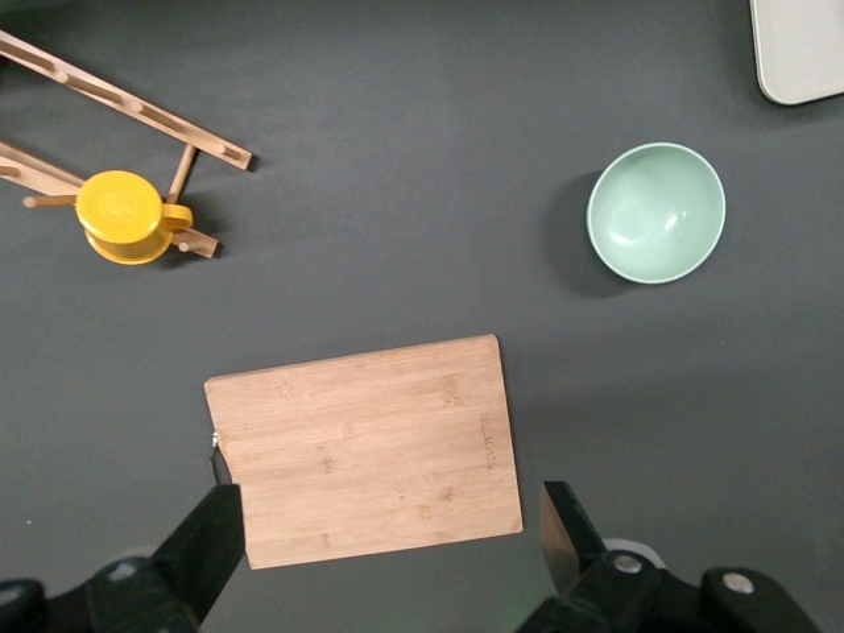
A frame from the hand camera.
> If I'm looking through this camera, how far away is the wooden cutting board located at (367, 454)?
(A) 13.6 in (B) 38.6 in (C) 22.9 in
C
> left or right to line up w/ the wooden cutting board located at (367, 454)?
(A) left (B) right
A
